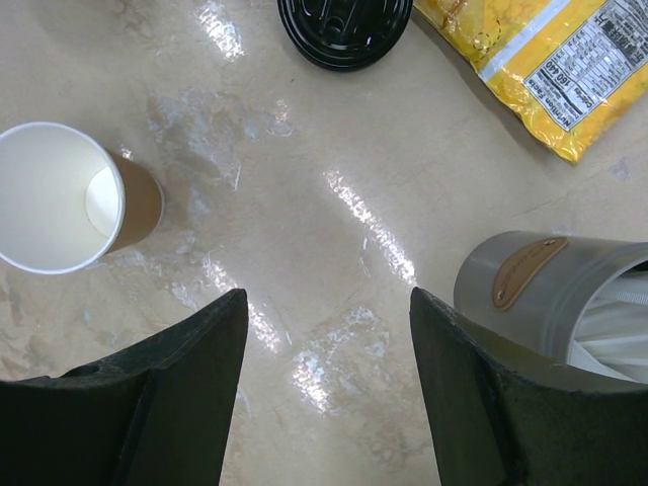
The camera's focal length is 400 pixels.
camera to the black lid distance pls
approx. 27.8 cm
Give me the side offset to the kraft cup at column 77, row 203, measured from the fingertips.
20.3 cm to the left
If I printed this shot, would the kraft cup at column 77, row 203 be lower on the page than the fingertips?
no
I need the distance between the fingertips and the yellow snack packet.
approx. 26.4 cm
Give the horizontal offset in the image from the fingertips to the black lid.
0.6 cm to the right
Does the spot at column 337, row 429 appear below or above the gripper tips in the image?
below
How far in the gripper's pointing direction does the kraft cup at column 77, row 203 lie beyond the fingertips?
approx. 14.8 cm
